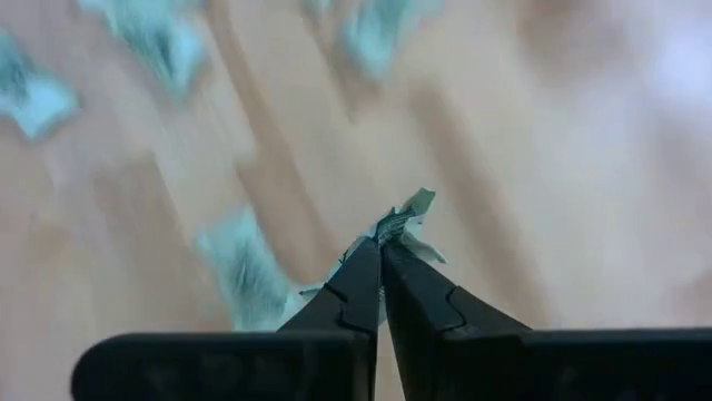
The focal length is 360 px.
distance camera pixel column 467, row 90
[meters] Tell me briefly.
In this image, the depth of pixel column 467, row 90 is roughly 0.168 m.
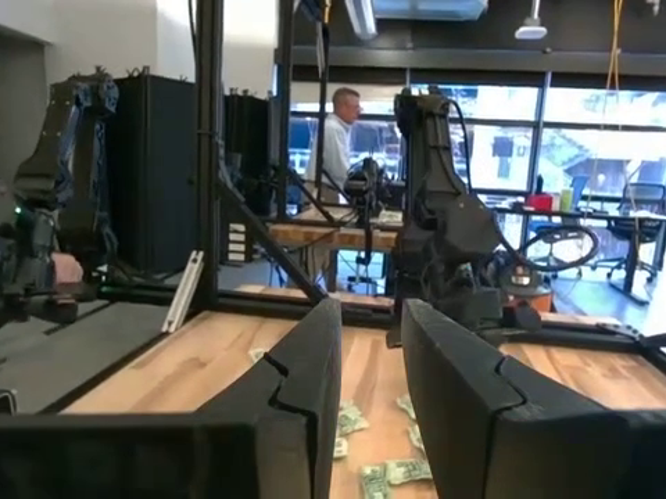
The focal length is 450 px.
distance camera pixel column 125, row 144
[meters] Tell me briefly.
In this image, the depth of pixel column 125, row 144 is roughly 3.308 m.
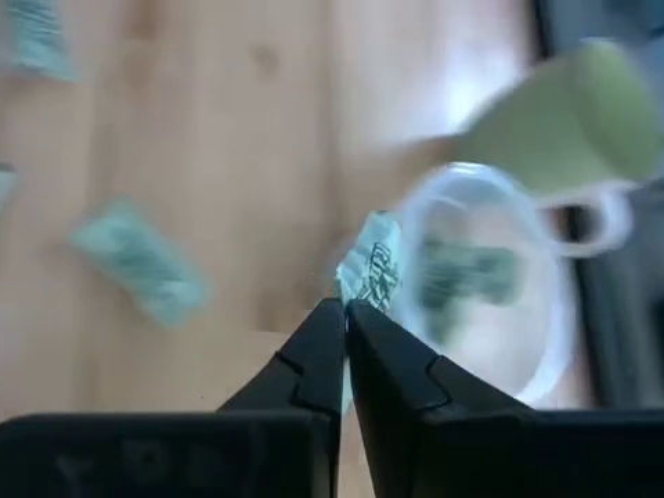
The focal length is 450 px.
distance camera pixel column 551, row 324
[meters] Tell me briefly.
In this image, the depth of pixel column 551, row 324 is roughly 0.217 m.
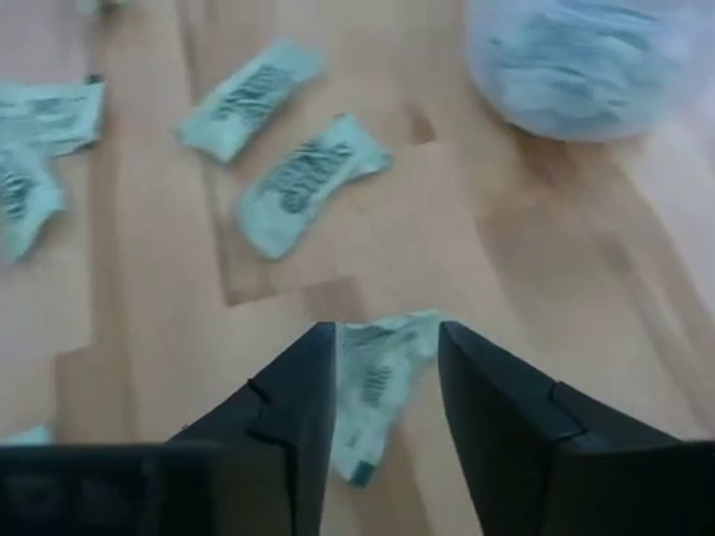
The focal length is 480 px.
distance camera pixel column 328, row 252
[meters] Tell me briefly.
In this image, the depth of pixel column 328, row 252 is roughly 0.163 m.
